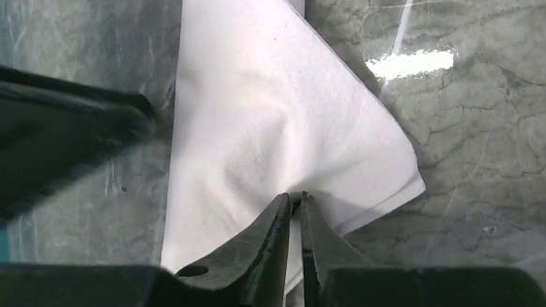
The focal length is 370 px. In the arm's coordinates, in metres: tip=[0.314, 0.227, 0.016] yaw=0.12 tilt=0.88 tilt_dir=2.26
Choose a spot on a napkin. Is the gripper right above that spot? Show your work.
Napkin: pixel (271, 114)
Going straight down, the gripper lands at: (294, 204)
Gap right in the picture ≈ -0.008 m
Gap up in the picture ≈ 0.036 m
Picture right, in the arm's axes = (cos(yaw), sin(yaw)) = (cos(0.12), sin(0.12)) = (0.993, 0.120)
Picture up, in the arm's axes = (-sin(yaw), cos(yaw)) = (-0.120, 0.993)
Move = gap right × picture right + gap up × picture up = -0.008 × (0.993, 0.120) + 0.036 × (-0.120, 0.993) = (-0.012, 0.035) m
New position = tip + move = (0.314, 0.227) + (-0.012, 0.035) = (0.302, 0.262) m
Distance to move = √((-0.012)² + 0.035²) = 0.037 m
Lined up (within 0.02 m)? 0.037 ≥ 0.02, so no
